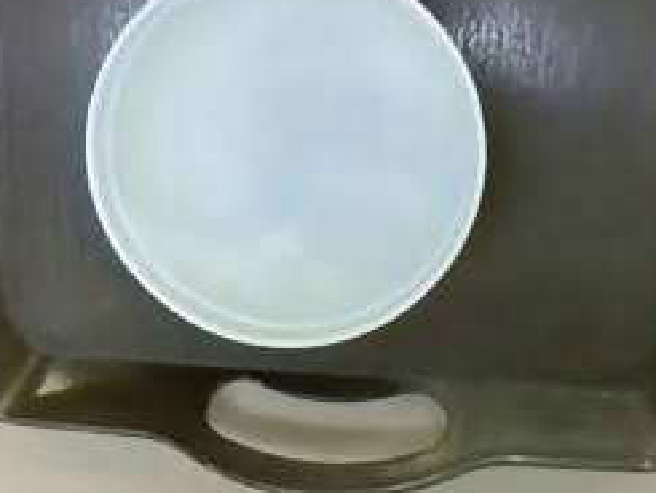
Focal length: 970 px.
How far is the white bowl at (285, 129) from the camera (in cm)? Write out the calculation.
Actual size ≈ 11.5 cm
Opposite edges: (87, 150), (485, 150)
Size in pixels = 485 - 87 = 398 px
Distance = focal length * actual size / size in pixels = 970 * 11.5 / 398 = 28.0 cm
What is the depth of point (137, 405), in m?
0.337
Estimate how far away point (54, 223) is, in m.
0.331
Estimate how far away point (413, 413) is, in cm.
34.2
